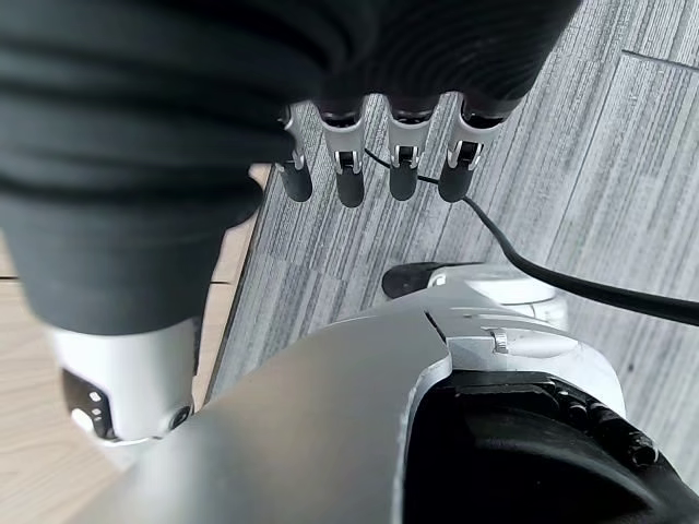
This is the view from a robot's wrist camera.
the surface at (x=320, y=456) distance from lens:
0.072 metres
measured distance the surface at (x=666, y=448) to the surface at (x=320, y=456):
0.695 metres
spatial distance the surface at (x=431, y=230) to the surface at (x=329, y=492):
0.563 metres
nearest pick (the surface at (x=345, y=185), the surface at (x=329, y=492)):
the surface at (x=329, y=492)
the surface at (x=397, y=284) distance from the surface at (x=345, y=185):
0.427 metres
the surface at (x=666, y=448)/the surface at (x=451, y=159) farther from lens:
the surface at (x=666, y=448)
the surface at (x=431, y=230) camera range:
0.587 metres
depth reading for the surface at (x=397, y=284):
0.596 metres
